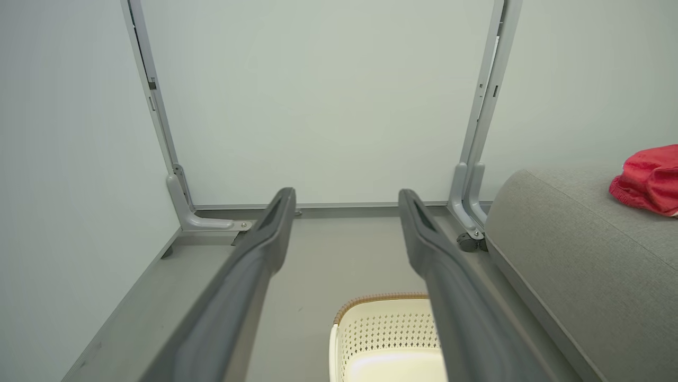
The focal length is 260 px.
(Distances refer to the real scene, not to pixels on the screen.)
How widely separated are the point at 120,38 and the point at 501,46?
98.9 centimetres

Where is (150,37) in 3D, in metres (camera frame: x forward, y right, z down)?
(0.674, -0.508, -0.391)

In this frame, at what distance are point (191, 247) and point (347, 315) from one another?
61.4cm

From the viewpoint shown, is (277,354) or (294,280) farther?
(294,280)

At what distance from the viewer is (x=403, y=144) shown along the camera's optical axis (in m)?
0.867

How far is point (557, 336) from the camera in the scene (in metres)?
0.508

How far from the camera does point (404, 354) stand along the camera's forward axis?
1.808 ft

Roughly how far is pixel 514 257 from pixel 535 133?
0.502 meters

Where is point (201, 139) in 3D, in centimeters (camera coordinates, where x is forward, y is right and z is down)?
(81.2, -43.4, -13.7)

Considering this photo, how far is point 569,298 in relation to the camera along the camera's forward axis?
47.4 centimetres

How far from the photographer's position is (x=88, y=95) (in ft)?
1.540

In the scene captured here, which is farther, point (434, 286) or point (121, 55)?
point (121, 55)

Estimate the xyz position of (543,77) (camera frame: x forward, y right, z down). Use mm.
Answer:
(795, 644, -334)

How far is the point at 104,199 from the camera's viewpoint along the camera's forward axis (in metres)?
0.513

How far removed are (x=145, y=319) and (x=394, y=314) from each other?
60.3 cm

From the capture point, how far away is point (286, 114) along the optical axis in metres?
0.798

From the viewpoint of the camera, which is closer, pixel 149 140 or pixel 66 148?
pixel 66 148

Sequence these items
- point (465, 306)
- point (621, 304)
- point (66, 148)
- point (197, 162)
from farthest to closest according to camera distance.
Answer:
point (197, 162), point (66, 148), point (621, 304), point (465, 306)

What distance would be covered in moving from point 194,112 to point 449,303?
0.882 metres

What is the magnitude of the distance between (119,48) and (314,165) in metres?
0.572

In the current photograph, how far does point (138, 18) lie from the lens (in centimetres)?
64.5

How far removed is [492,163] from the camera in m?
0.920

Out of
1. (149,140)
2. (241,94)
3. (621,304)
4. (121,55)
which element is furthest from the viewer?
(241,94)
